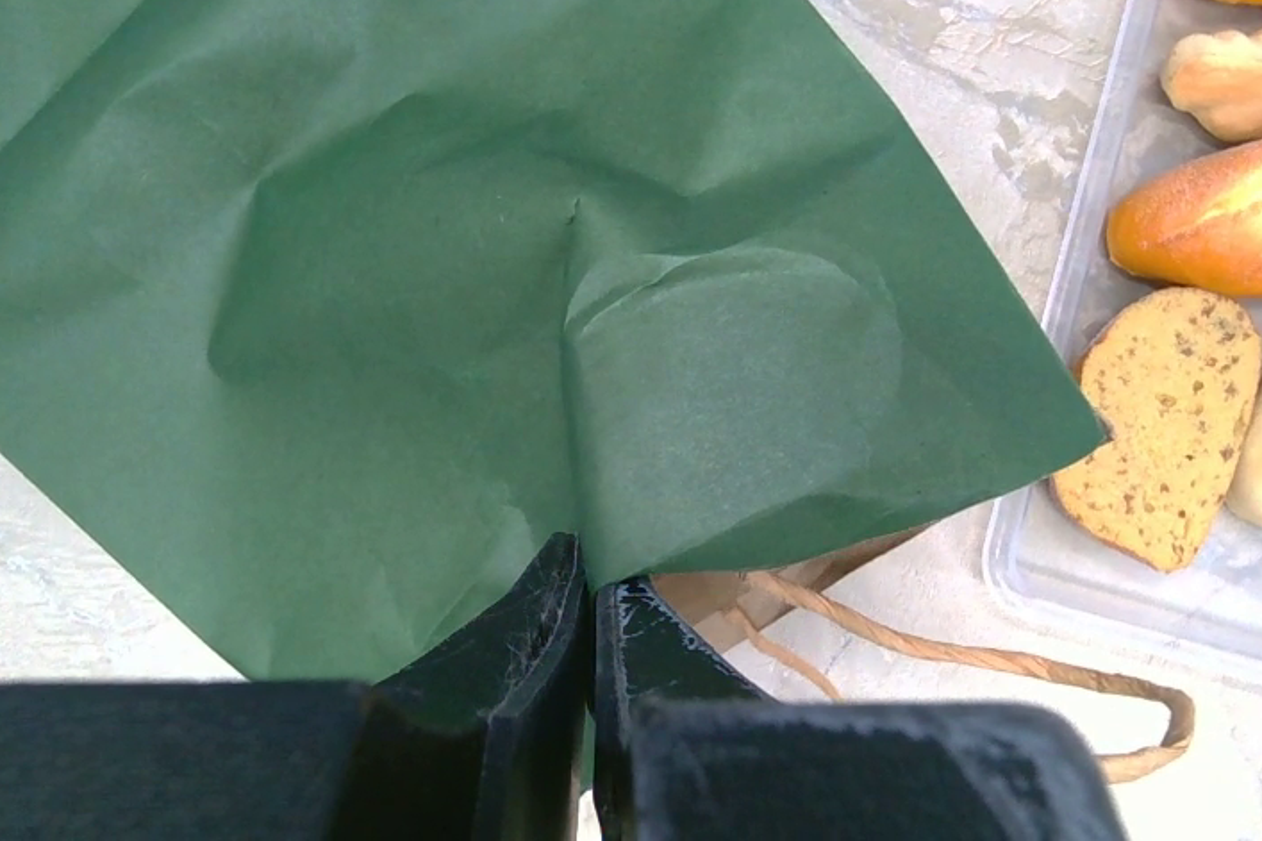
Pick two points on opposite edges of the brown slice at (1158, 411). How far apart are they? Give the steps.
True size ≈ 10.9 cm
Opposite edges: (1119, 549), (1194, 290)
Size in the image = √((1194 − 1119)² + (549 − 290)²) = 270 px
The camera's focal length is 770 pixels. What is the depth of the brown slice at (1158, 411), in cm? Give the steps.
Distance from the camera = focal length × true size ÷ size in the image = 770 × 10.9 ÷ 270 = 31.1 cm
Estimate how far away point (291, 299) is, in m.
0.18
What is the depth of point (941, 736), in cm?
3.3
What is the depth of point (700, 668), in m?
0.08
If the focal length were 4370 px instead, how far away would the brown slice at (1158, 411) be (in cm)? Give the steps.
Distance from the camera = focal length × true size ÷ size in the image = 4370 × 10.9 ÷ 270 = 176.4 cm
